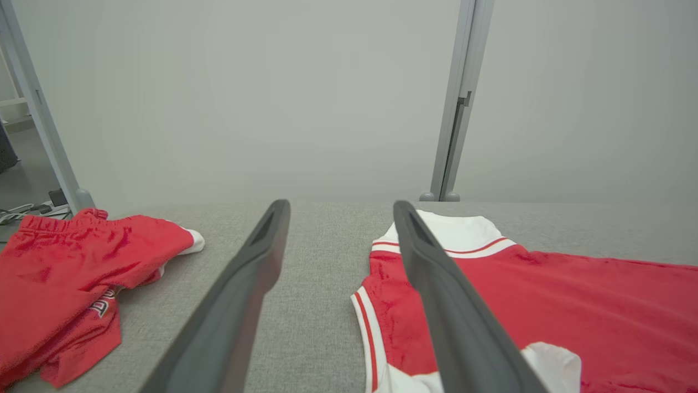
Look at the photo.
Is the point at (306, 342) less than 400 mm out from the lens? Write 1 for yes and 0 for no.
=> 1
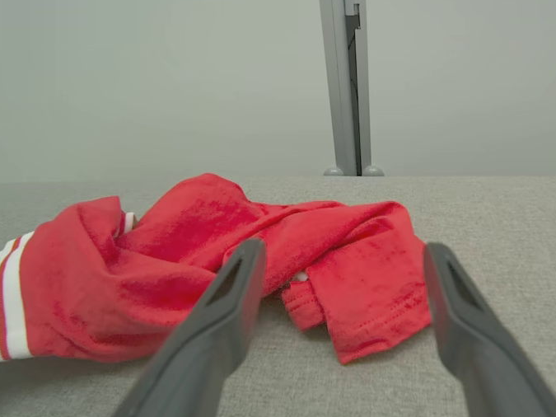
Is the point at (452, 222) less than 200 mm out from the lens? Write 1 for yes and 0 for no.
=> 0
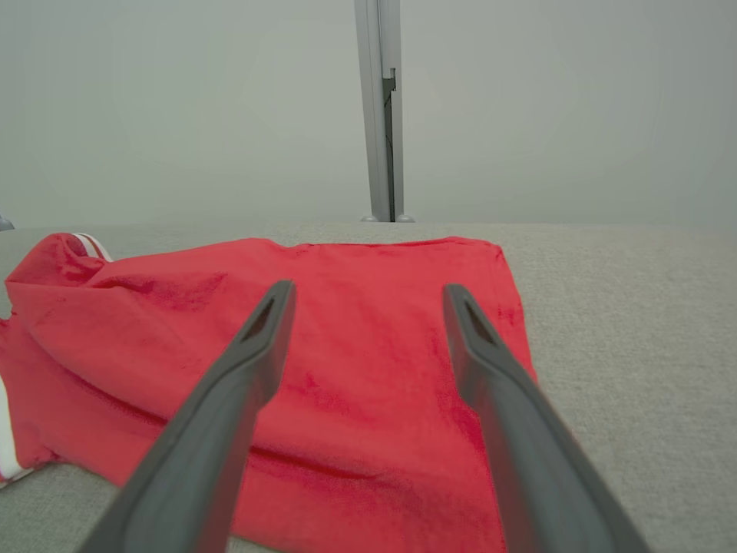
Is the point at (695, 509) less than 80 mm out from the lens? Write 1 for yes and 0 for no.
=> 0
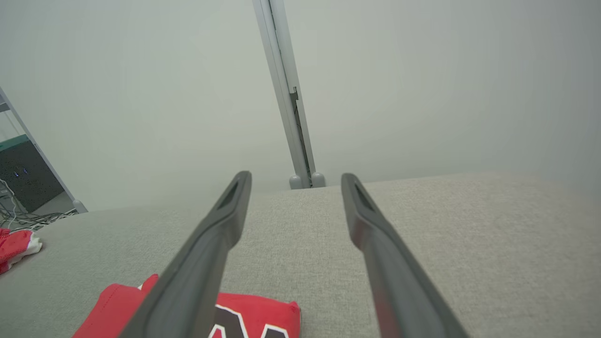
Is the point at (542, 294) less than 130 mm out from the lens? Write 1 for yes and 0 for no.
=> 0
